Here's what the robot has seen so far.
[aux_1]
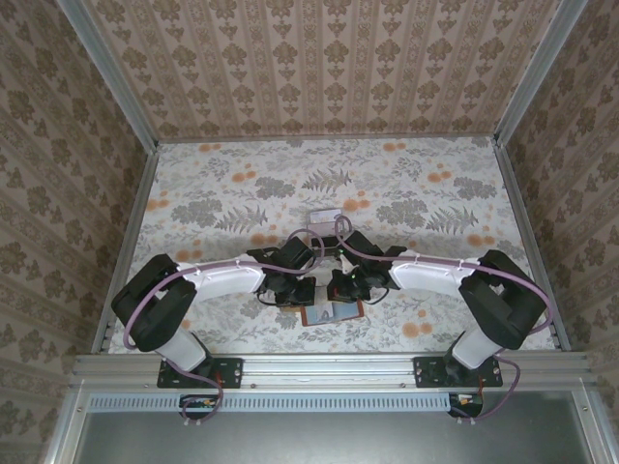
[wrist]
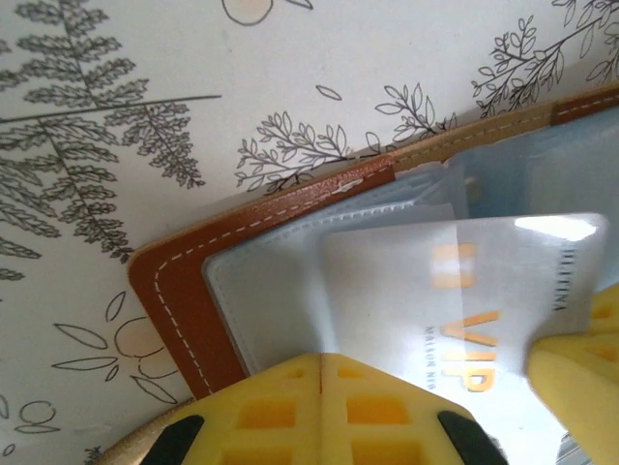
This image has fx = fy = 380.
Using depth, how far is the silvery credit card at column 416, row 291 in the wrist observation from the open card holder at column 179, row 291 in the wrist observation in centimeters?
5.2
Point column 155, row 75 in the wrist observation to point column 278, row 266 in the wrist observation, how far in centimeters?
4.2
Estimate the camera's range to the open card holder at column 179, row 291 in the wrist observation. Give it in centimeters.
7.4
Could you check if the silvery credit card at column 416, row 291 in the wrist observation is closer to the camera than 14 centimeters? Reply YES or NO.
YES
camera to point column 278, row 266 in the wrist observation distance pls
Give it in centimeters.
8.0
